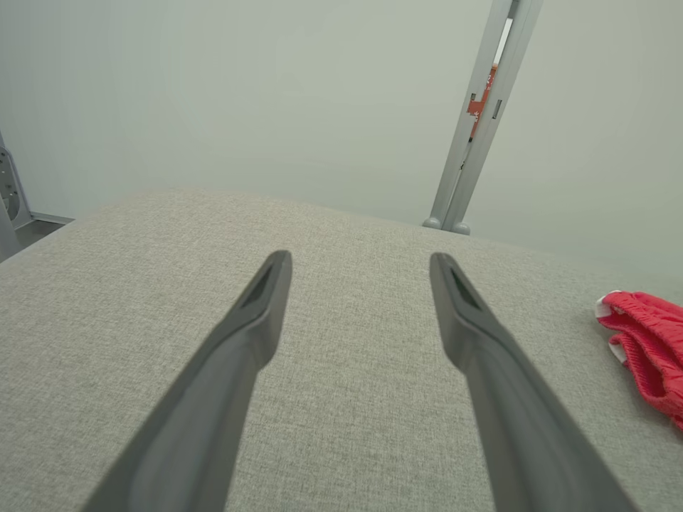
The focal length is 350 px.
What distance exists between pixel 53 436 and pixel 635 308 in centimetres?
38.7

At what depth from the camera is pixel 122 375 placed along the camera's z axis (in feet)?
0.691

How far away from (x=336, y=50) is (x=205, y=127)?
30.1cm

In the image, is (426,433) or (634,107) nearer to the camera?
(426,433)

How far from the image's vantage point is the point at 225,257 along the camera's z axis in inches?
12.45

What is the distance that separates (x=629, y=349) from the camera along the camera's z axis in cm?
24.8

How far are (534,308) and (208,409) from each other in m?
0.317

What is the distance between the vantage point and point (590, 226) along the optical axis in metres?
0.724

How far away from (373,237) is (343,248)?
0.048 metres

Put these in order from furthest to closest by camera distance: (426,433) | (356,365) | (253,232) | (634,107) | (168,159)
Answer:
(168,159) > (634,107) > (253,232) > (356,365) > (426,433)

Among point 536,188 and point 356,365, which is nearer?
point 356,365

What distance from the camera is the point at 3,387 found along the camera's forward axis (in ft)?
0.644

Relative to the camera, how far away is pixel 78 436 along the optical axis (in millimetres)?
181

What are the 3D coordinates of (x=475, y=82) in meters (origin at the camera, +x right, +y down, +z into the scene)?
(0.242, -0.314, 0.609)

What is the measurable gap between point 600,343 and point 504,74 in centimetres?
51.3

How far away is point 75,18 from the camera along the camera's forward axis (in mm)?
613

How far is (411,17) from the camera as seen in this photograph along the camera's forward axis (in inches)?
22.29

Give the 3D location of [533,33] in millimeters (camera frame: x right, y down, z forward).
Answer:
(325, -376, 557)

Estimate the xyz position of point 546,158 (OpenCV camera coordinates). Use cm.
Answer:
(40.1, -19.1, 66.3)

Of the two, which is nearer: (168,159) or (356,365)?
(356,365)

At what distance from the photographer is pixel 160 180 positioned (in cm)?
77.6

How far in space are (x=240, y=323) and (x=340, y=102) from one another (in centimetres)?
65.0

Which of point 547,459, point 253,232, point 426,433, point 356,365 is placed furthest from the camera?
point 253,232
